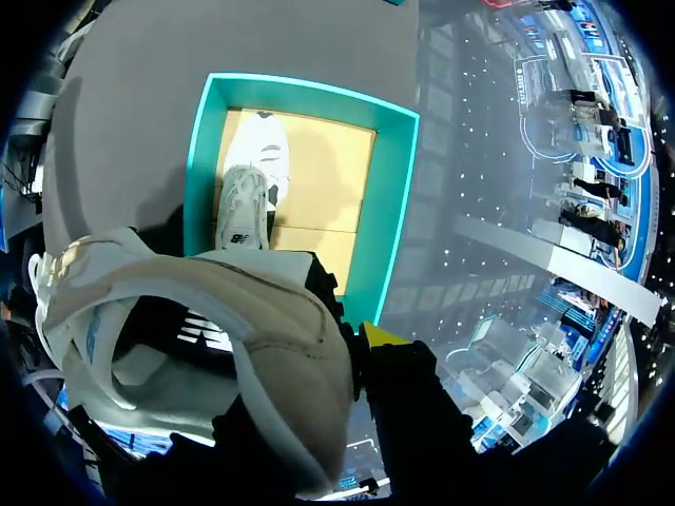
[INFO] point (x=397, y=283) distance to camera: 21.2 inches.
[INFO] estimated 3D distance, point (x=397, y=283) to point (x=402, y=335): 7.7 inches.
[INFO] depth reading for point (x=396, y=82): 15.3 inches.
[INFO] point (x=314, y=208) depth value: 16.1 inches.
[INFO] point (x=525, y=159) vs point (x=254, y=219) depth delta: 12.6 inches.
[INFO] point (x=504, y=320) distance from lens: 35.0 inches.
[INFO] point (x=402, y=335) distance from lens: 24.0 inches.
